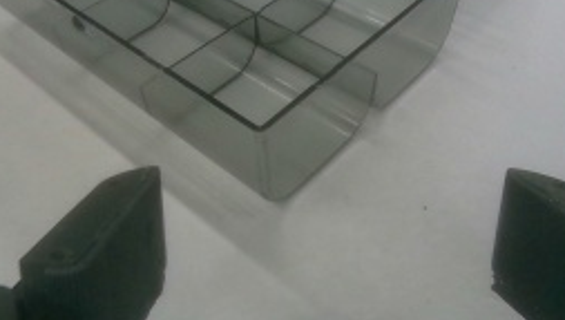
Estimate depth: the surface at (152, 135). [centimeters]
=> Around 19.8 cm.
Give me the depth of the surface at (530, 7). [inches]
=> 9.7 in.
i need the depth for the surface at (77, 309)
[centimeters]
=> It's roughly 6.2 cm from the lens.
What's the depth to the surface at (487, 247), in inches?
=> 6.4 in from the camera.
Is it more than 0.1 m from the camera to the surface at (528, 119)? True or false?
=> true
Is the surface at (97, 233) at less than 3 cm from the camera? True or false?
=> false
